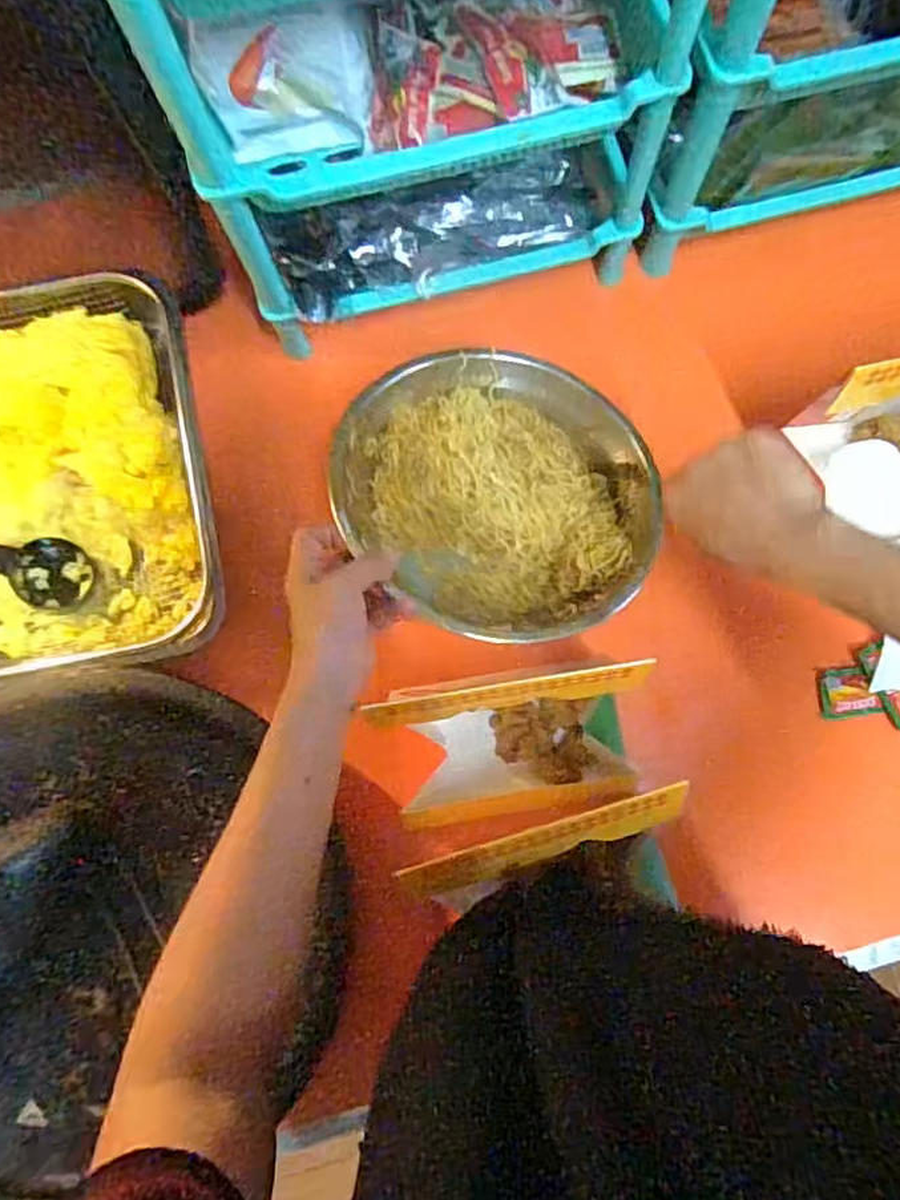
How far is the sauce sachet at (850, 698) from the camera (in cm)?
59.1
